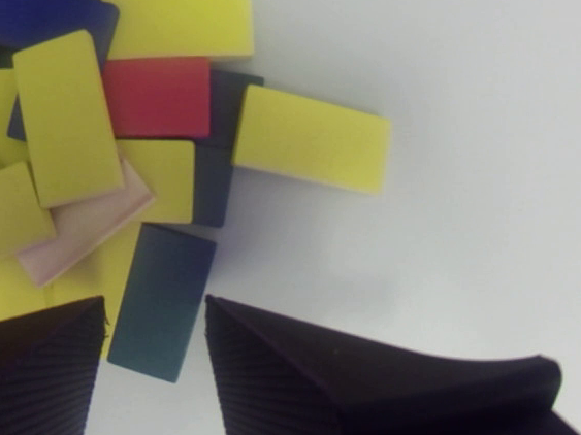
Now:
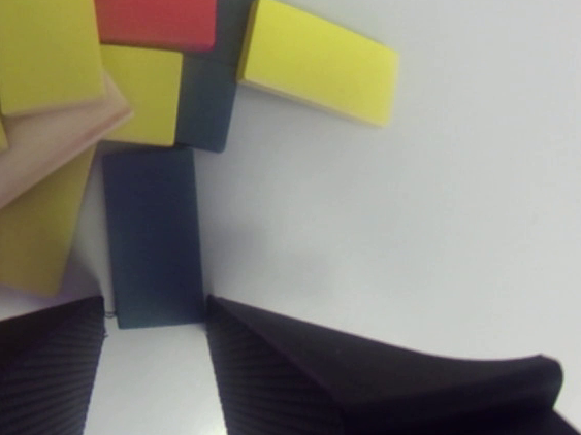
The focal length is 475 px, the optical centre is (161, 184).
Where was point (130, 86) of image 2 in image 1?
[150, 173]
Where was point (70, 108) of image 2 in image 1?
[94, 199]
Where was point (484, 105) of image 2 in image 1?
[487, 150]
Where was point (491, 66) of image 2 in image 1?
[494, 109]
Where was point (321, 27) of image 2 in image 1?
[310, 103]
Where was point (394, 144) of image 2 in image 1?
[393, 200]
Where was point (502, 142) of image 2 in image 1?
[507, 184]
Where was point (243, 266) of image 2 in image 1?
hidden
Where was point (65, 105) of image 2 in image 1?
[89, 198]
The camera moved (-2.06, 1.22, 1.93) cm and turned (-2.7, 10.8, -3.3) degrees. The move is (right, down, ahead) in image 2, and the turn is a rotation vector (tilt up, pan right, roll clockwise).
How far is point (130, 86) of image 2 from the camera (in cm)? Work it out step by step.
Match in image 1: (150, 173)
Lens distortion: small
Corrected for the turn = (150, 173) rotated by (2.7, -10.8, 3.3) degrees = (60, 147)
Parallax in x = 60 - 130 = -70 px
Pixels from centre = 60 - 161 = -101 px
Depth = (focal length × move right - pixels from centre × move ahead) / parallax = (475 × (-2.06) - (-101) × 1.93) / (-70) = (-978.5 - (-194.93)) / (-70) = -783.57 / (-70) = 11.2 cm
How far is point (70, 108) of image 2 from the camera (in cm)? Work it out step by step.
Match in image 1: (94, 199)
Lens distortion: small
Corrected for the turn = (94, 199) rotated by (2.7, -10.8, 3.3) degrees = (-1, 170)
Parallax in x = -1 - 70 = -71 px
Pixels from centre = -1 - 161 = -162 px
Depth = (focal length × move right - pixels from centre × move ahead) / parallax = (475 × (-2.06) - (-162) × 1.93) / (-71) = (-978.5 - (-312.66)) / (-71) = -665.84 / (-71) = 9.4 cm
